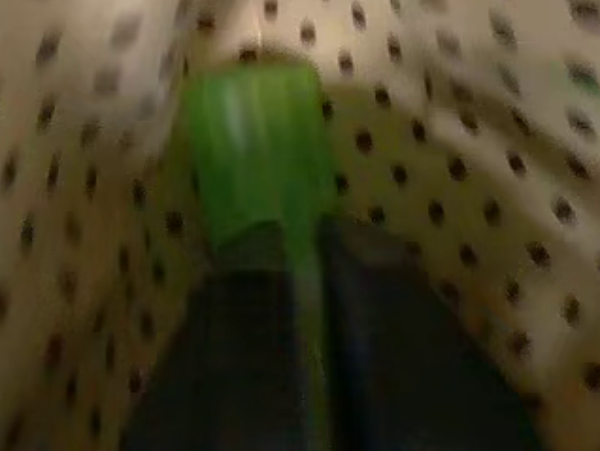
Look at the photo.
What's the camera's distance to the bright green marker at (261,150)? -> 103 mm.
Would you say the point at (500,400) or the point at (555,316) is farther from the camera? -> The point at (555,316).
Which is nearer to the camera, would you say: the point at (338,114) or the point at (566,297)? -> The point at (566,297).
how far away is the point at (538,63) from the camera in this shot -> 85 mm.
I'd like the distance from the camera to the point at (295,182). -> 104 mm.
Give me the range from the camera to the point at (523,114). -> 94 mm.
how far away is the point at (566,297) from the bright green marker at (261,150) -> 43 mm.
